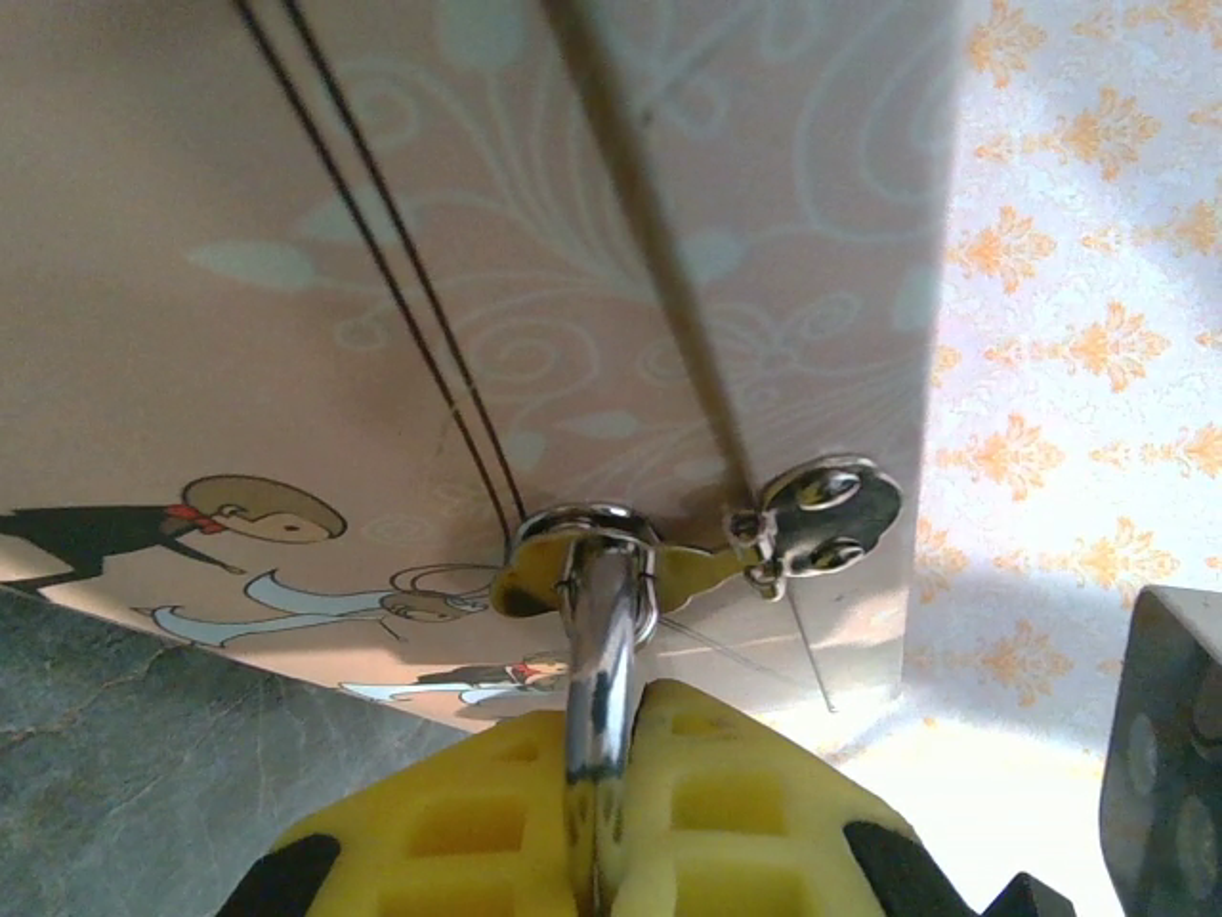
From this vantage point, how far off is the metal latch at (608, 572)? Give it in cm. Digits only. 6.6
